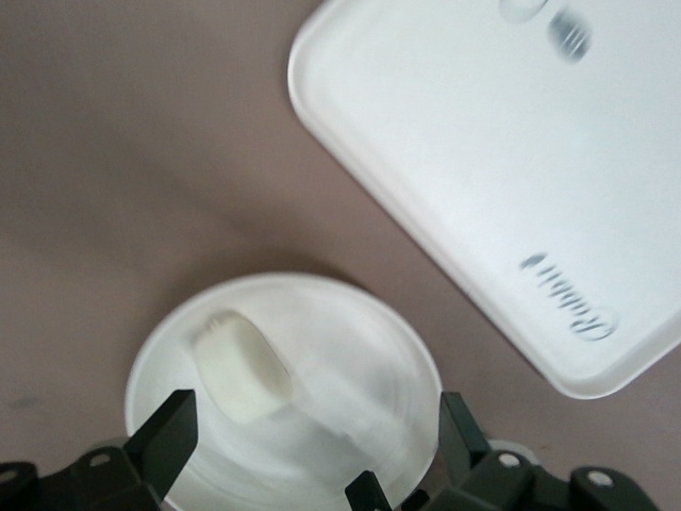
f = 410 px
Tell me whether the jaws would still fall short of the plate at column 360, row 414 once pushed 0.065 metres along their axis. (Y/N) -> Y
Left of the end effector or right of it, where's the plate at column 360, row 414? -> right
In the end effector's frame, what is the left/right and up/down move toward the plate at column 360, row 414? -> right by 0.021 metres and down by 0.056 metres
